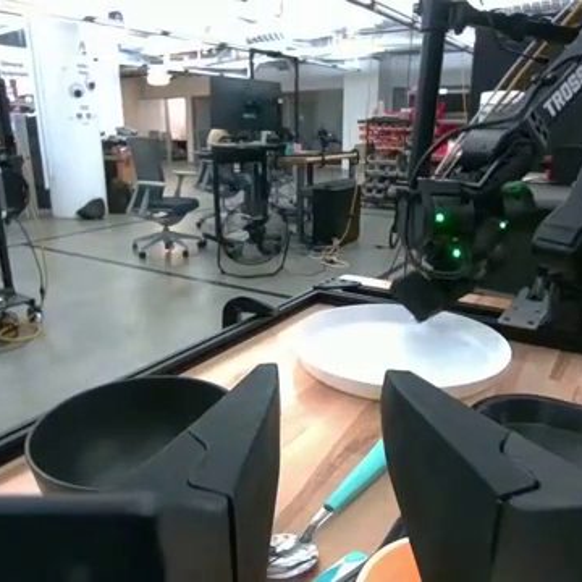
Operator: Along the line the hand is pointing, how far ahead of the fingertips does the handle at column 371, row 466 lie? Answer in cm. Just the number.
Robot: 25.7
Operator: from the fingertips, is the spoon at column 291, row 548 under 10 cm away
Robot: No
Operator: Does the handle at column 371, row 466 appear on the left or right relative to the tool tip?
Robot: right
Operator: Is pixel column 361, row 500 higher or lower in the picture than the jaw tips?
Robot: Lower
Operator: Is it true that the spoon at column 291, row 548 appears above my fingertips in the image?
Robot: No
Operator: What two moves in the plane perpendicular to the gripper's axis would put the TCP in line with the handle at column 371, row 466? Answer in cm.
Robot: 5.9 to the right; 22.1 down
